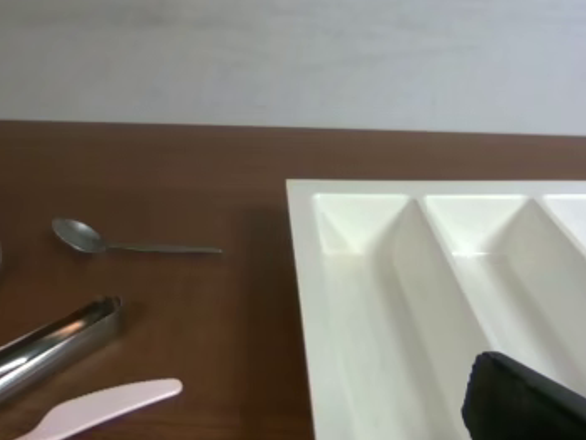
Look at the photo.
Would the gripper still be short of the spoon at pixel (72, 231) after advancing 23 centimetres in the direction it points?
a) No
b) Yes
b
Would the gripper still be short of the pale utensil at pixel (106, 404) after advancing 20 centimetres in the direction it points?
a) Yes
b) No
b
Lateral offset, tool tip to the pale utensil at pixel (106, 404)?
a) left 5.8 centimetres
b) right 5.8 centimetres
a
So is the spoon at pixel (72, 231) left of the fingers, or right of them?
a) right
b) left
b
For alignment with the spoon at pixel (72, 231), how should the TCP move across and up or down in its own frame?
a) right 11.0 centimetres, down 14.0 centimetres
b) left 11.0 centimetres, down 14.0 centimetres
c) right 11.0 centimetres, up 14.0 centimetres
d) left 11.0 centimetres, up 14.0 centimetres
b
